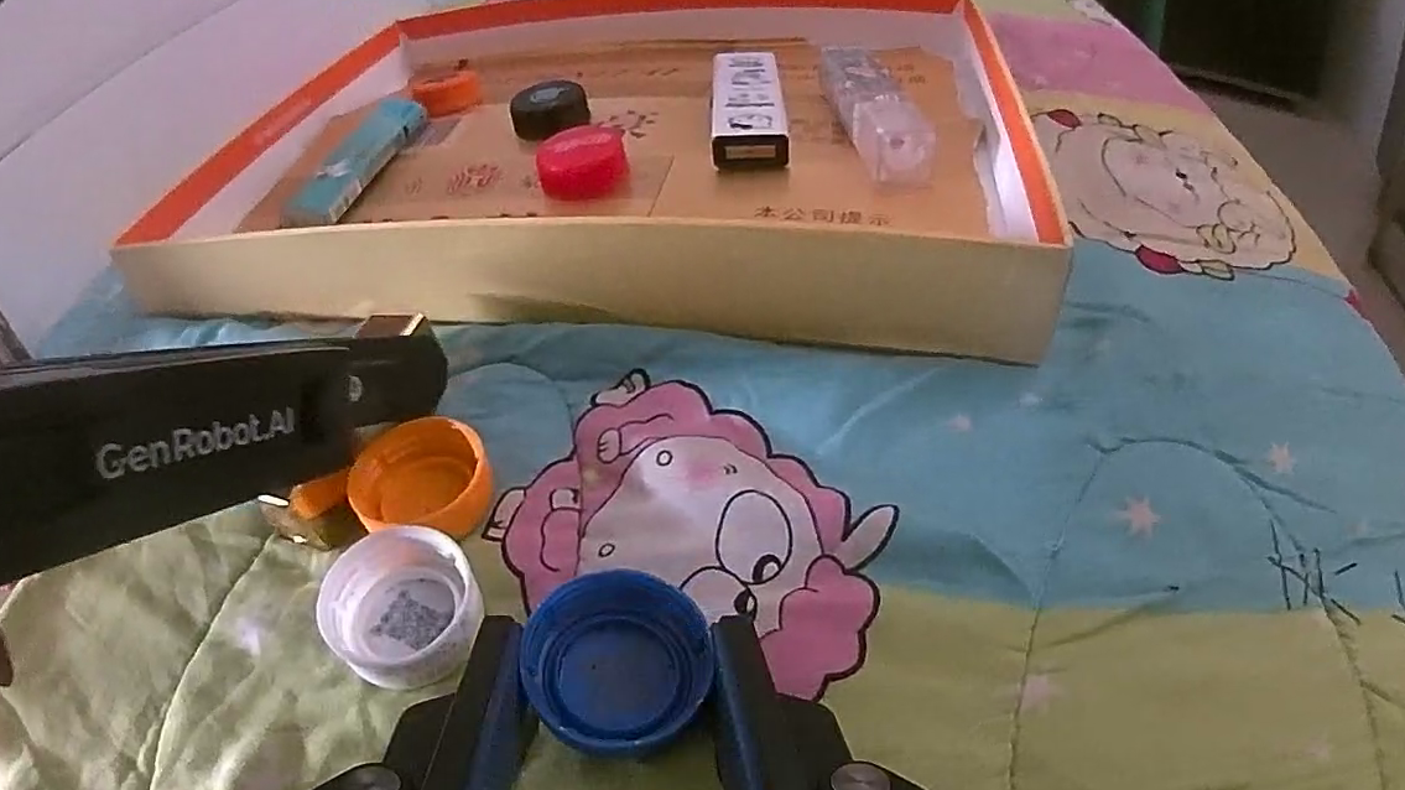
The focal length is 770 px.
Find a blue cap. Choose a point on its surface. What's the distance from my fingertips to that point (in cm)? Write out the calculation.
Where the fingertips would meet: pixel (630, 650), depth ≈ 12.9 cm
Blue cap: pixel (619, 663), depth ≈ 11.9 cm
Ahead = object depth - fingertip depth = 11.9 - 12.9 = -1.0 cm
Right of the fingertips ≈ -0.2 cm
Down from the fingertips ≈ -0.1 cm
Total distance = sqrt(ahead^2 + right^2 + down^2) = sqrt((-1.0)^2 + (-0.2)^2 + (-0.1)^2) = 1.0 cm
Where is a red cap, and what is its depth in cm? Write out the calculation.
Pixel: (584, 160)
Opposite edges: (537, 174), (625, 152)
Size in the image = sqrt((625 - 537)^2 + (174 - 152)^2) = 91 px
Real size ≈ 2.9 cm
Distance = focal length * real size / size in the image = 770 * 2.9 / 91 = 24.5 cm
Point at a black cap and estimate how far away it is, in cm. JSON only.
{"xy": [557, 104], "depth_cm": 26.2}
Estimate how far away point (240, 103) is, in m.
0.372
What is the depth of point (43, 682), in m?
0.141
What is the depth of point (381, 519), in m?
0.153
